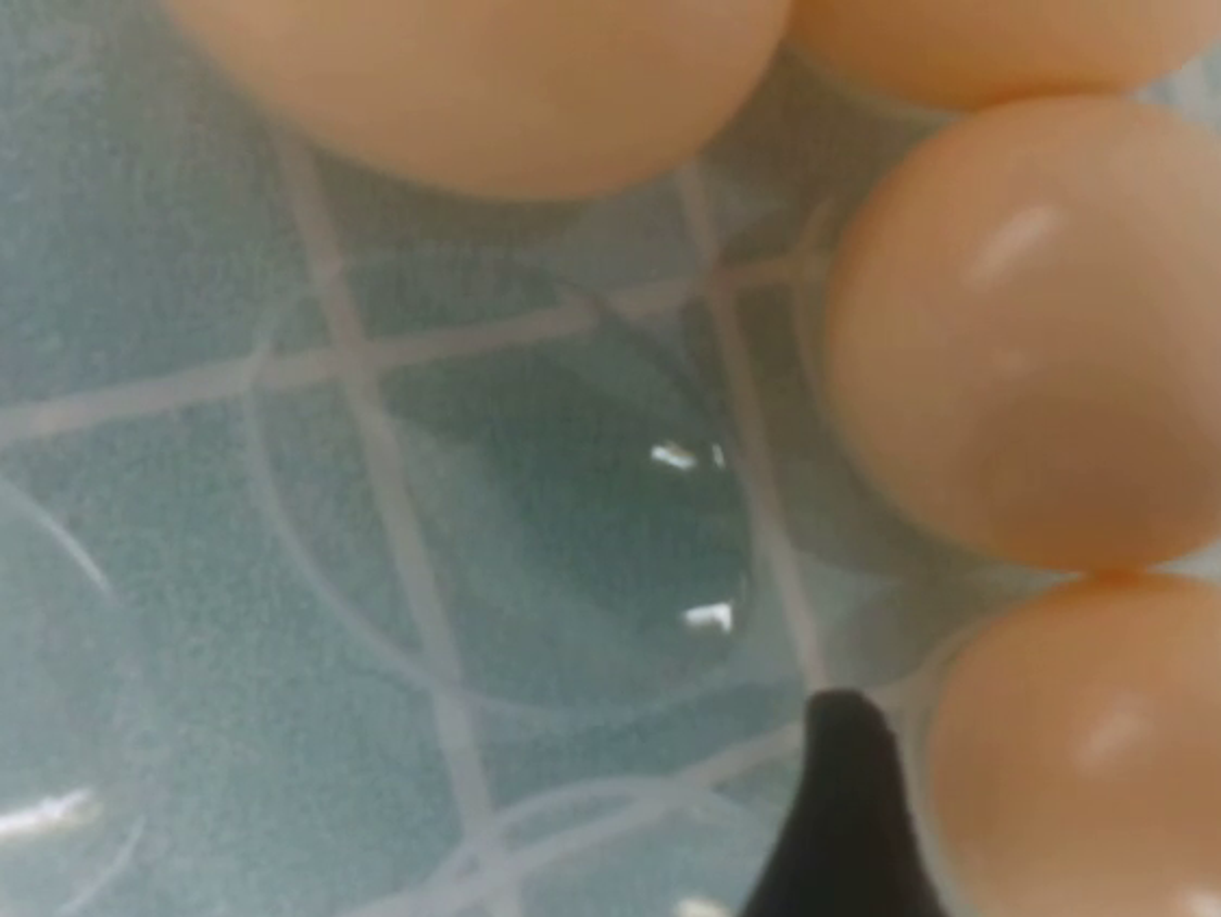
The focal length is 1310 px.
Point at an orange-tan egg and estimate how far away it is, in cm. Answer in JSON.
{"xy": [928, 53], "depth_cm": 11.9}
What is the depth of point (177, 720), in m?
0.11
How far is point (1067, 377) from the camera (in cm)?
11.4
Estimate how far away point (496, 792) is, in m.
0.12
